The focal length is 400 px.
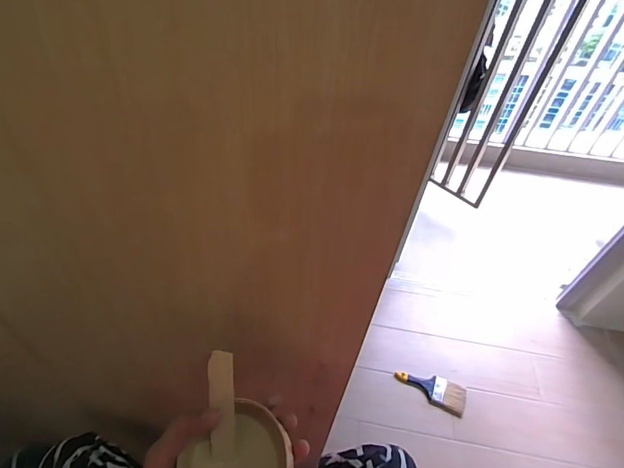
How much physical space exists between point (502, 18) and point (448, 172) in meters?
0.633

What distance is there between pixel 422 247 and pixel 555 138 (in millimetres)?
941

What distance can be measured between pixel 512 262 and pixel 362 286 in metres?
1.822

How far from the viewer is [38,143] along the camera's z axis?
1.714ft

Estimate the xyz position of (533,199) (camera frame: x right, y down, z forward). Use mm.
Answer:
(986, -148, 1884)

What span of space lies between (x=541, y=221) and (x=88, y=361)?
186.5cm

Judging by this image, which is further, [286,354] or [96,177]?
[96,177]

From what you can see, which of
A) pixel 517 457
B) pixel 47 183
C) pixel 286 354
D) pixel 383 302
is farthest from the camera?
pixel 383 302

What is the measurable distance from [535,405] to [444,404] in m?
0.278

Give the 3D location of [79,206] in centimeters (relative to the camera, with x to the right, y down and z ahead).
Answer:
(-35.5, -4.2, 58.6)

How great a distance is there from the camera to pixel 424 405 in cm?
139.2

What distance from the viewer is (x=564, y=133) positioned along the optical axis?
2143 mm

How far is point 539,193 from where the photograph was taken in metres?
1.879

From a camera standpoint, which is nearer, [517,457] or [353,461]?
[353,461]

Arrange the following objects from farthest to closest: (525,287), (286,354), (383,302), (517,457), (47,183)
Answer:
1. (525,287)
2. (383,302)
3. (517,457)
4. (47,183)
5. (286,354)

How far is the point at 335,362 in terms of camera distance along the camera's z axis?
37.0 centimetres

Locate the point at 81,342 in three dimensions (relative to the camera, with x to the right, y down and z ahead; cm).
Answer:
(-36.5, 17.3, 59.8)

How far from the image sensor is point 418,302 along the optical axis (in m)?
1.694

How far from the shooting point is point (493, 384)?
1435mm

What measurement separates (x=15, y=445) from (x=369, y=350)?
3.665 feet

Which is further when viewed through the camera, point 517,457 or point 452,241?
point 452,241

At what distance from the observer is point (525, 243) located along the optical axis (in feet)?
6.148

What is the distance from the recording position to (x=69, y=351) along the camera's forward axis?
0.580m
